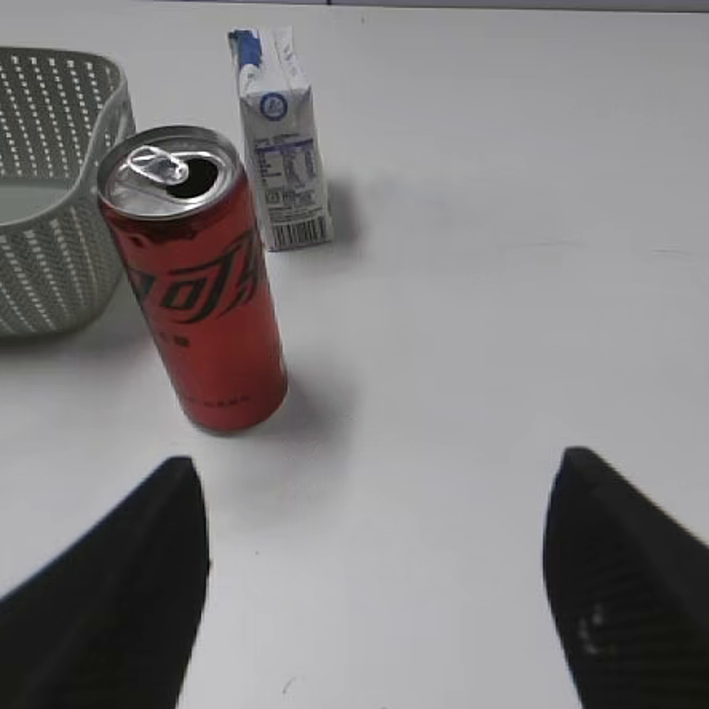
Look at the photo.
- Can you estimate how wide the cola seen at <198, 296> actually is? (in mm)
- ~53 mm.
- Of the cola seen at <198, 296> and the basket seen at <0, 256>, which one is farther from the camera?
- The basket.
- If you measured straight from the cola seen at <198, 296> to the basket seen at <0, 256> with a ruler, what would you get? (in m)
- ~0.11 m.
